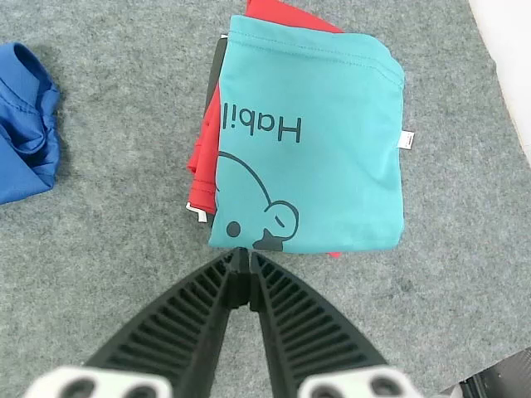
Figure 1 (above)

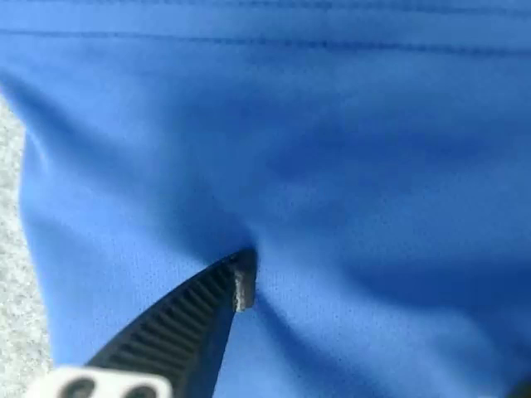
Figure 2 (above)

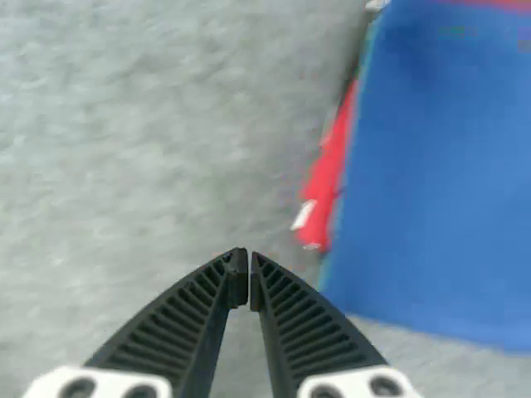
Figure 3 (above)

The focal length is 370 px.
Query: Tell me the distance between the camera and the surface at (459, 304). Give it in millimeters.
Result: 222 mm or so.
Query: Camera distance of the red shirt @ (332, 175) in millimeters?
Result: That's 213 mm.
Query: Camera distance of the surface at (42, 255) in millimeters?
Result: About 261 mm.
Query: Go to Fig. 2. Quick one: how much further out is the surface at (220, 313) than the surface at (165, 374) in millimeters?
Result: 24 mm farther.
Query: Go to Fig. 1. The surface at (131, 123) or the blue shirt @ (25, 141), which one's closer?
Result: That's the blue shirt @ (25, 141).
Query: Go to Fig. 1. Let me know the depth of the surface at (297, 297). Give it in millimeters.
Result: Estimated at 108 mm.
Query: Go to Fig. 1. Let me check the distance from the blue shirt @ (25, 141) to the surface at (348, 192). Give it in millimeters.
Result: It comes to 236 mm.
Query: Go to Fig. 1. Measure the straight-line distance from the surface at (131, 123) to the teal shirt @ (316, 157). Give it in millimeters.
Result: Around 157 mm.
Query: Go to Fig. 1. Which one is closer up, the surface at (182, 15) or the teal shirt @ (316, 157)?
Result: The teal shirt @ (316, 157) is closer.
